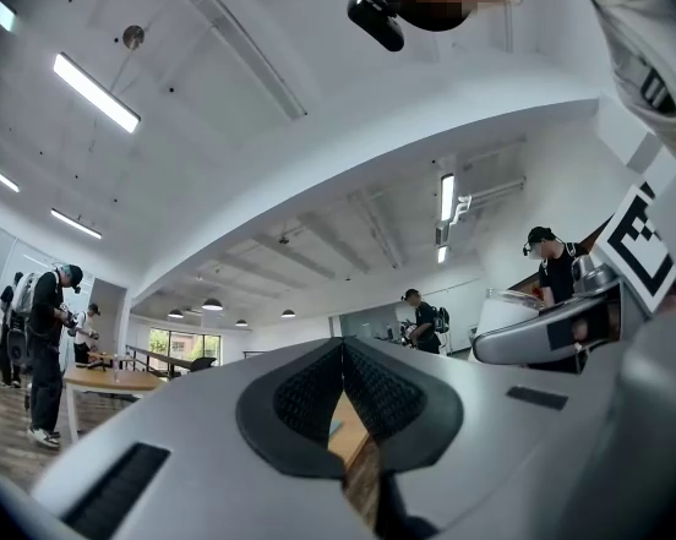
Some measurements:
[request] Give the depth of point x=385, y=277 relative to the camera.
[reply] Around 691 cm
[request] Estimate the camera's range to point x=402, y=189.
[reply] Around 320 cm
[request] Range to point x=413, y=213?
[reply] Around 392 cm
